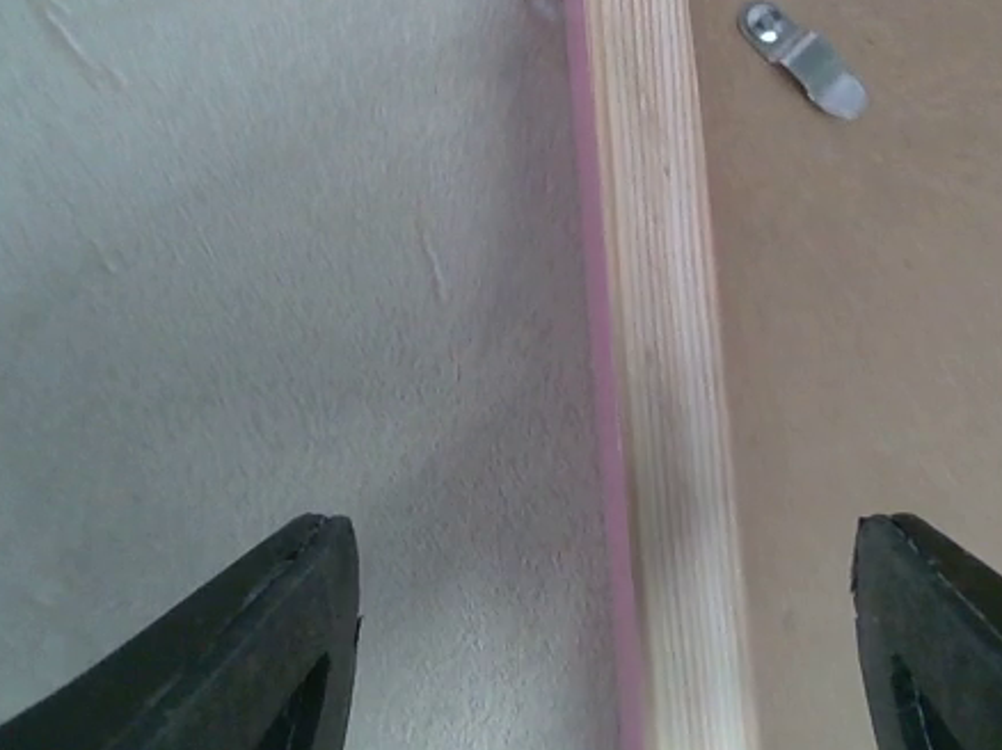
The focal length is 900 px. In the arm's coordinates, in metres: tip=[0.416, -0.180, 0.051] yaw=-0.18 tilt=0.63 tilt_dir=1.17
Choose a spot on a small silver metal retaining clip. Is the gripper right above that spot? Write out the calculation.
Small silver metal retaining clip: at (804, 62)
Where the gripper would land: (569, 527)
Gap right in the image ~ 0.037 m
Gap up in the image ~ 0.070 m
Image right, in the arm's axes = (cos(yaw), sin(yaw)) = (cos(-0.18), sin(-0.18)) = (0.984, -0.179)
Image up, in the arm's axes = (-sin(yaw), cos(yaw)) = (0.179, 0.984)
Move = gap right * image right + gap up * image up = 0.037 * (0.984, -0.179) + 0.070 * (0.179, 0.984) = (0.049, 0.062) m
New position = tip + move = (0.416, -0.180) + (0.049, 0.062) = (0.465, -0.118) m
Length of the move = sqrt(0.049**2 + 0.062**2) = 0.079 m
Lined up (within 0.02 m)? 0.079 >= 0.02, so no
